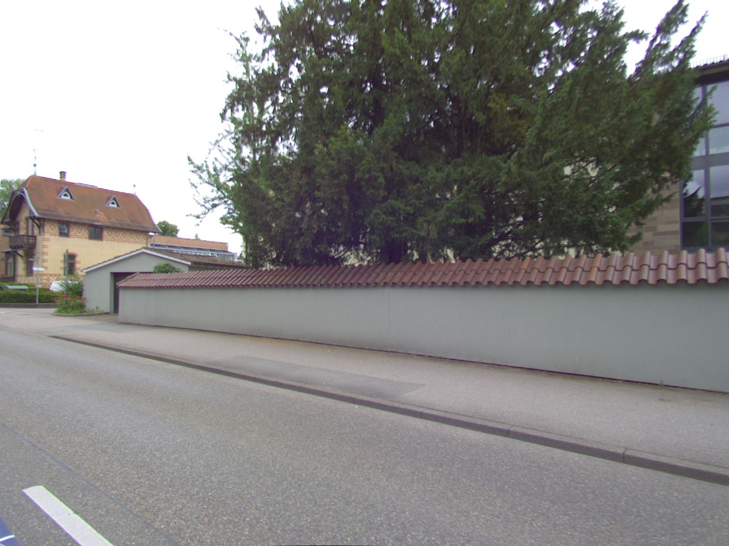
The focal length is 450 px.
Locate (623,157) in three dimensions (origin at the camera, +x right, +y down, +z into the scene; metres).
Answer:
(5.24, -2.29, 9.67)

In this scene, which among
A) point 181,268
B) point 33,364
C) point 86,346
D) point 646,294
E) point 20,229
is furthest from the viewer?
point 20,229

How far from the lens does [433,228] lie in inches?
370

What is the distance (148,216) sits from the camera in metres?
49.8

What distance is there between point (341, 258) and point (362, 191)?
11.6ft

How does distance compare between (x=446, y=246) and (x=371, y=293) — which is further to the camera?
(x=446, y=246)

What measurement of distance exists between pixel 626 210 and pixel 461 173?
10.2 feet

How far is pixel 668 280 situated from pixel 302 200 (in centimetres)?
773

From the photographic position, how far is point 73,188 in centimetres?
4376

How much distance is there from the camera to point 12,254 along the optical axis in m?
40.2

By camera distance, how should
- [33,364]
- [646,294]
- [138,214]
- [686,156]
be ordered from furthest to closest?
[138,214]
[686,156]
[33,364]
[646,294]

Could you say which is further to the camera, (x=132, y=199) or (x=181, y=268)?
(x=132, y=199)

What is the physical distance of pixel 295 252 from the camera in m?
12.9

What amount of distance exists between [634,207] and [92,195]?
49.6 m

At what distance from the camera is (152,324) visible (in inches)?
590

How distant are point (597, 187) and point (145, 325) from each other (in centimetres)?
1404

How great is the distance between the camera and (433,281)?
28.3ft

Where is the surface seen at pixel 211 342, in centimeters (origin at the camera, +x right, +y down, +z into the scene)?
(-393, 174, 1142)

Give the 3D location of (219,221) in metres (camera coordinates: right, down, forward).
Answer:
(-8.52, -2.94, 26.06)

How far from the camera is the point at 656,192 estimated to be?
1025 centimetres

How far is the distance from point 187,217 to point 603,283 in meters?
19.3

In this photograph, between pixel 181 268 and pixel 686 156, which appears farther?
pixel 181 268

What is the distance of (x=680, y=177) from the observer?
1024cm
